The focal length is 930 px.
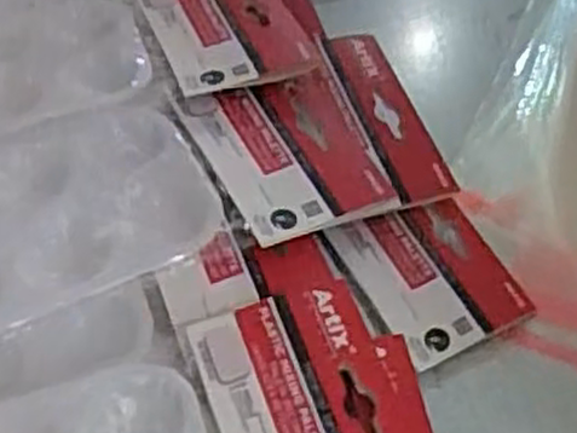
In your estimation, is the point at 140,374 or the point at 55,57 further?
the point at 55,57

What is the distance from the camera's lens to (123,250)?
357 millimetres

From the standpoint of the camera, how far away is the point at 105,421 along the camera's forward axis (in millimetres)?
326

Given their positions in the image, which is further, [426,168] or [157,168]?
[426,168]

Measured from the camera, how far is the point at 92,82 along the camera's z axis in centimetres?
40.7

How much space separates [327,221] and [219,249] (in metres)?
0.04

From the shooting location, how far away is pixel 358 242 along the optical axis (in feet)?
1.28

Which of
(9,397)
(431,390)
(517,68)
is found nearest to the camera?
(9,397)

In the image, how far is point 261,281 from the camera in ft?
1.20

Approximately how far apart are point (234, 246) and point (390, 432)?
0.09m

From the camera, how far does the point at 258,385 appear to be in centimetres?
33.8

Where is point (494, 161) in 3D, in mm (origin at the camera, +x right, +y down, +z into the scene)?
(101, -27, 448)

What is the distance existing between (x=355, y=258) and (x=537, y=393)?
3.61 inches

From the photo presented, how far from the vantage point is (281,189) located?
0.38m

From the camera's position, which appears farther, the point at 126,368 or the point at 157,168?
the point at 157,168

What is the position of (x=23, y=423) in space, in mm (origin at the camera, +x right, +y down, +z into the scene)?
(-89, 70, 327)

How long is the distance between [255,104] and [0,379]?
0.15 metres

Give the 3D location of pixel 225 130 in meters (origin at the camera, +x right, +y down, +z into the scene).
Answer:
(-0.026, -0.037, 0.400)

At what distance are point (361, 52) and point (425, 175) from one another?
71 mm

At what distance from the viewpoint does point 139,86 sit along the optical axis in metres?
0.40

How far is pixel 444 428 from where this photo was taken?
35.9 centimetres

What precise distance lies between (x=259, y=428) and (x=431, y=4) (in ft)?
1.01

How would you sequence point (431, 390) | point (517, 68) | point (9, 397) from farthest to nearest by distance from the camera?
point (517, 68)
point (431, 390)
point (9, 397)
